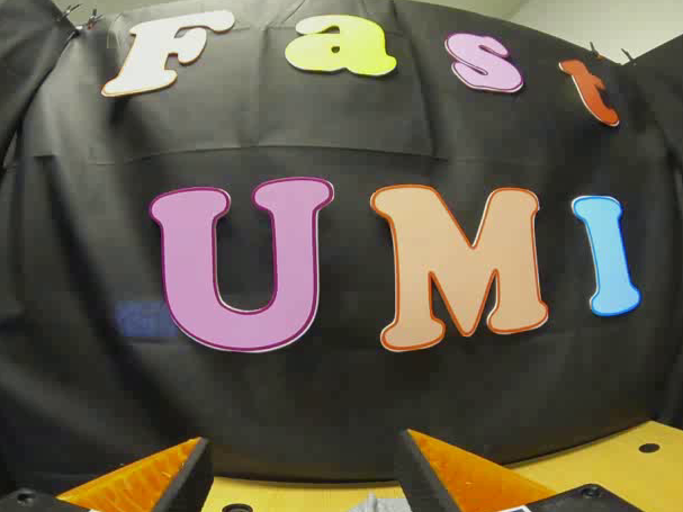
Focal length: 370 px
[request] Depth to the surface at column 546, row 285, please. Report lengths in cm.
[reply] 59.5
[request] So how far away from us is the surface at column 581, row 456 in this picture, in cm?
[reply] 48.8
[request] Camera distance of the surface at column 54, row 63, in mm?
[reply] 572
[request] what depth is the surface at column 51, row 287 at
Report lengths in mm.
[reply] 497
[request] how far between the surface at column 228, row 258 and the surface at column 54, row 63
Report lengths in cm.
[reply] 79.2
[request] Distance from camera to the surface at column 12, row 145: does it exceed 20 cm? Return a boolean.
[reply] true
